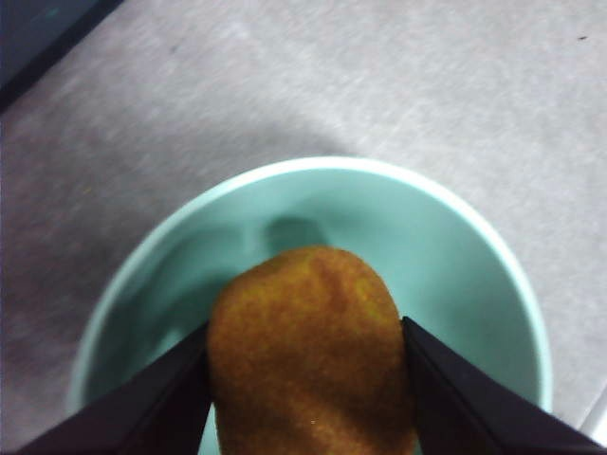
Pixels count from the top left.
<question>Work out whether the fruit @ (308,352) or the surface at (543,367) is the more distant one.</question>
<answer>The surface at (543,367).</answer>
<question>Checking: how far is the surface at (330,296) from my camera right now (centimeters)?</question>
<answer>10 centimeters.</answer>
<question>Between the surface at (404,109) and the surface at (87,389), which is nearer the lens?</question>
<answer>The surface at (87,389).</answer>
